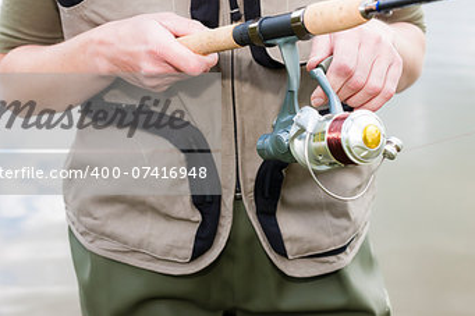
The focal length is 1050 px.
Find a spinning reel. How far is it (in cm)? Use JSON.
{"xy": [323, 130], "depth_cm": 93.9}
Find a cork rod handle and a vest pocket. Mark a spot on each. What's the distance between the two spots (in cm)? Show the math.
Cork rod handle: at (335, 16), depth ≈ 88.0 cm
Vest pocket: at (141, 196), depth ≈ 108.6 cm
Gap across the image ≈ 25.3 cm
Depth gap = 108.6 − 88.0 = 20.6 cm
Straight-line distance = √(gap across the image² + depth gap²) = √(25.3² + 20.6²) = 32.6 cm
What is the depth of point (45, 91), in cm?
110.6
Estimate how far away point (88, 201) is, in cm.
109.7
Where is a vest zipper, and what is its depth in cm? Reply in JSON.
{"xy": [233, 66], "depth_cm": 107.0}
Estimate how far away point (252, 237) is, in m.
1.09
